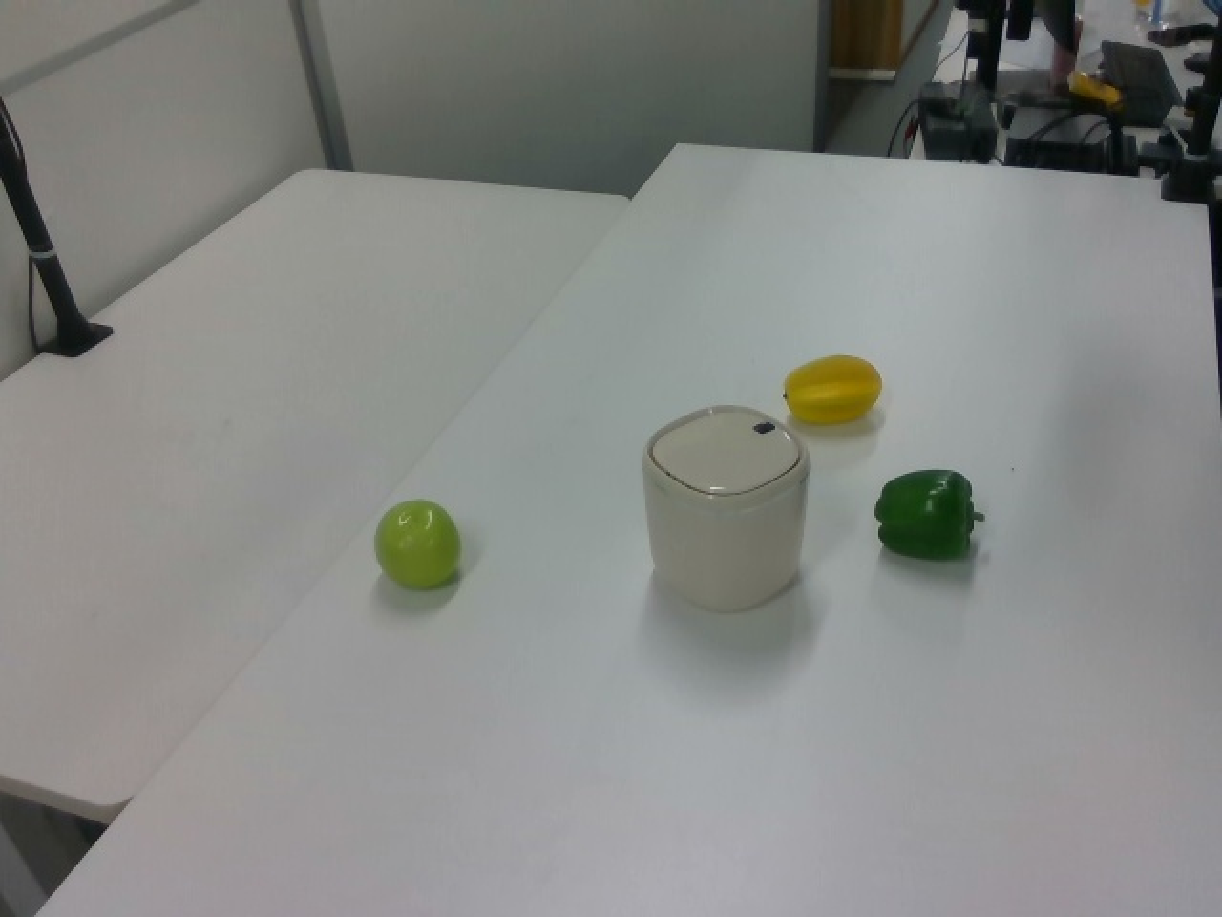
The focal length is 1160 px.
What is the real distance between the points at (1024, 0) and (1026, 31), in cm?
2.8
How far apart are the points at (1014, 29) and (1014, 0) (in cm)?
2.6
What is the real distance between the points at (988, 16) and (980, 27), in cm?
1.1
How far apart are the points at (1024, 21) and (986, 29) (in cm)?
9.3
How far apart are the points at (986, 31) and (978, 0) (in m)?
0.039
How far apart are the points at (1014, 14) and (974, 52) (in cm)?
10.0
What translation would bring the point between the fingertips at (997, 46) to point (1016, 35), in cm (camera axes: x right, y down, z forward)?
2.7, -2.0, 2.6
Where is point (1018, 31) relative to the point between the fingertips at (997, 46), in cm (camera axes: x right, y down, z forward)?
2.8, -2.3, 2.4
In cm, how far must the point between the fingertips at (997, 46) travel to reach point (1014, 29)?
4.4
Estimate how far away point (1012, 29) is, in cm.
113.4
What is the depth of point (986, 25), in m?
1.056
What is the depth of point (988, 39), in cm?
106.0
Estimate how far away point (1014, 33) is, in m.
1.134
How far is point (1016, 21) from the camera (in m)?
1.128
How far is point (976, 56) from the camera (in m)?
1.074
